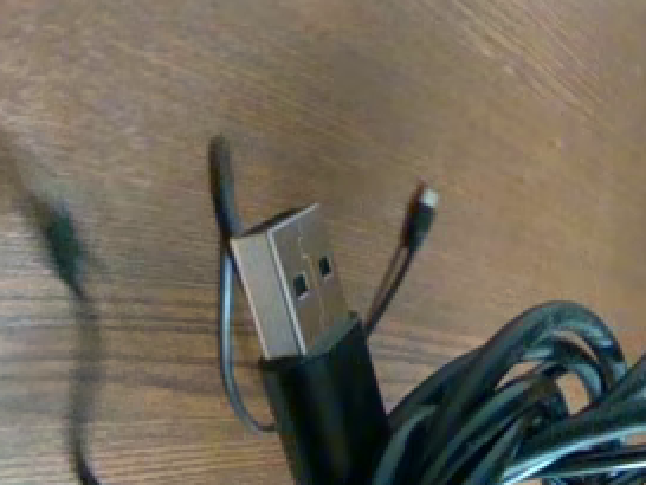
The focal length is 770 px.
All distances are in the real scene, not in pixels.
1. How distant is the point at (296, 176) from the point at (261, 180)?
0.7 inches or so.
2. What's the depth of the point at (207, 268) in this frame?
Around 10.1 inches.
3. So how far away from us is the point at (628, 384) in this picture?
Around 4.0 inches.
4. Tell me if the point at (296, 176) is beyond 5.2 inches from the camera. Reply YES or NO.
YES
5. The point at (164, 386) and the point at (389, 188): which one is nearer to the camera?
Going with the point at (164, 386).
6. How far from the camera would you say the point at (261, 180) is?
Looks like 10.6 inches.
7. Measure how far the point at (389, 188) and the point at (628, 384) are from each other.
Best guess: 9.0 inches.
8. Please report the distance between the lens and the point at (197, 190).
Its depth is about 9.8 inches.
